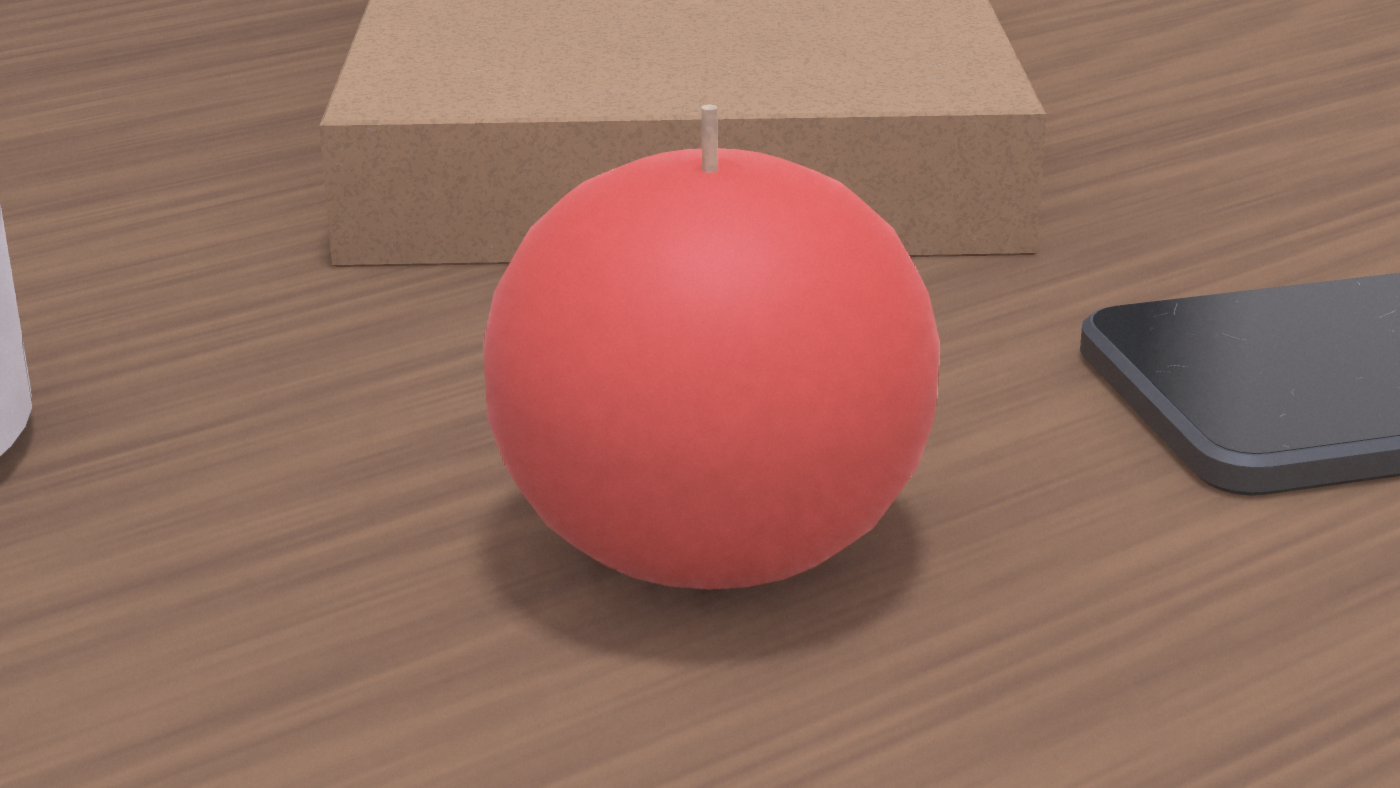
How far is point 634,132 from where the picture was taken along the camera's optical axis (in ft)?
1.517

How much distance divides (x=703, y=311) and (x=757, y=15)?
227mm

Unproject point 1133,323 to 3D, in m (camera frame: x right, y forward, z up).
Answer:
(0.085, 0.426, 0.014)

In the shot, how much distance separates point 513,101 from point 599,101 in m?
0.019

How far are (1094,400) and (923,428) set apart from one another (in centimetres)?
8.6

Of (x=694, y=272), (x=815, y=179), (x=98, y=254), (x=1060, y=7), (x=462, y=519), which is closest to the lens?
(x=694, y=272)

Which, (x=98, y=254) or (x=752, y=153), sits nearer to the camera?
(x=752, y=153)

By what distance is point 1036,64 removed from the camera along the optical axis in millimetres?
599

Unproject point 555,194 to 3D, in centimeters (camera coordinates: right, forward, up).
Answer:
(-3.1, 46.8, 4.3)

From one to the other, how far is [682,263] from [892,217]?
0.531 feet

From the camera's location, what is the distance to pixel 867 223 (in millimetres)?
335

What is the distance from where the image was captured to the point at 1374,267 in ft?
1.544

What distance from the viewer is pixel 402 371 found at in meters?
0.428

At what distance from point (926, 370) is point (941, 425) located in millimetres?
72

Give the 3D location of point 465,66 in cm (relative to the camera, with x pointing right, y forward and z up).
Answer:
(-5.3, 49.3, 7.5)

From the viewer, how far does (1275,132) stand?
1.798 feet

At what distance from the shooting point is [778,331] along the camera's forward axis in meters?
0.316

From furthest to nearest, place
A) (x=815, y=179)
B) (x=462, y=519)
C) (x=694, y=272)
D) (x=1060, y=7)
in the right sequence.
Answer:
(x=1060, y=7) → (x=462, y=519) → (x=815, y=179) → (x=694, y=272)

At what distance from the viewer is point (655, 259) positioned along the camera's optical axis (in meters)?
0.319

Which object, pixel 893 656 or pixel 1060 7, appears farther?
pixel 1060 7

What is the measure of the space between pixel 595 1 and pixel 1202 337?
7.56 inches

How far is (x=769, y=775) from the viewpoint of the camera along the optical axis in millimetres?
309
